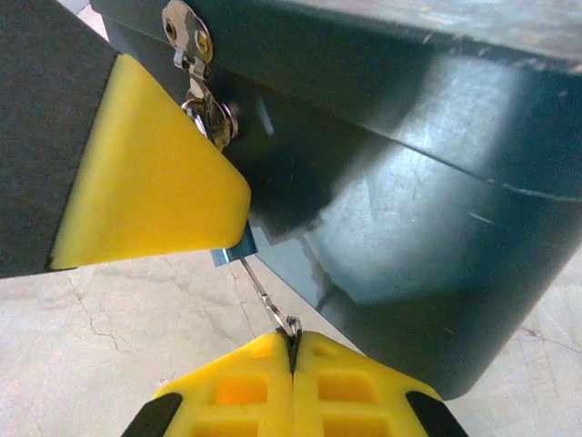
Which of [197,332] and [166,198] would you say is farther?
[197,332]

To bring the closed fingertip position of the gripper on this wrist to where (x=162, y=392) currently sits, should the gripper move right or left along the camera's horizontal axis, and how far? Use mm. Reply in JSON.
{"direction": "left", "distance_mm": 24}

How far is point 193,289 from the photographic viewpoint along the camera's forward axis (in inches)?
7.53

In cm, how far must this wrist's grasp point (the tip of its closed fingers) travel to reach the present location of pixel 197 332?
9.8

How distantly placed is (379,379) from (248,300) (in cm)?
11.4

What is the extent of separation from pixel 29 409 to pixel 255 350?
0.614 ft

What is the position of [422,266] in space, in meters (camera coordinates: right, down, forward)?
(0.026, 0.009, 0.067)

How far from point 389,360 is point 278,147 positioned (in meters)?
0.059

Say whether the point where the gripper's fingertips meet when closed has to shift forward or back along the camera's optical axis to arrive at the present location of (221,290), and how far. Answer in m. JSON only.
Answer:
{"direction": "forward", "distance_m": 0.091}

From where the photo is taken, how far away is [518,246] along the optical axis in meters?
0.054

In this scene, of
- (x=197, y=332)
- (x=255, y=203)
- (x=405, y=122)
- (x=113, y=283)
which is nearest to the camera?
(x=405, y=122)

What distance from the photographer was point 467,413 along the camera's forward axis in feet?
0.401

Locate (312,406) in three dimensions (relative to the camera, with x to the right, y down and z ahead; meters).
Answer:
(0.004, 0.032, 0.060)

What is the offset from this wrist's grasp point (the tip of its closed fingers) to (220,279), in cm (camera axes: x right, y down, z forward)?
(-3.6, -0.4, 9.5)

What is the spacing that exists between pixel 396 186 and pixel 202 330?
144 millimetres

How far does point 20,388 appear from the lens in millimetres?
201

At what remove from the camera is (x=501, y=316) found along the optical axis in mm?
65

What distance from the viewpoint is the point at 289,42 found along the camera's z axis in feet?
0.204

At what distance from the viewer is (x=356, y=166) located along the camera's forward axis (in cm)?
6.6

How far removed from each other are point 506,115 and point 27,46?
0.066 m

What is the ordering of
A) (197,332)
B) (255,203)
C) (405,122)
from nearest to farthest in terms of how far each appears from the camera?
(405,122), (255,203), (197,332)

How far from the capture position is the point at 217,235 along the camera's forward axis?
2.89 inches

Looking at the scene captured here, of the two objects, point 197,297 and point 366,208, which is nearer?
point 366,208

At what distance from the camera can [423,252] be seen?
0.215ft

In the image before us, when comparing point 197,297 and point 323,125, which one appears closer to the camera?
point 323,125

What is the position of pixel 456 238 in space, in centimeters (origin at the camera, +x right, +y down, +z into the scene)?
(2.8, 0.3, 6.0)

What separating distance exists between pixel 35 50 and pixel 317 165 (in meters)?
0.050
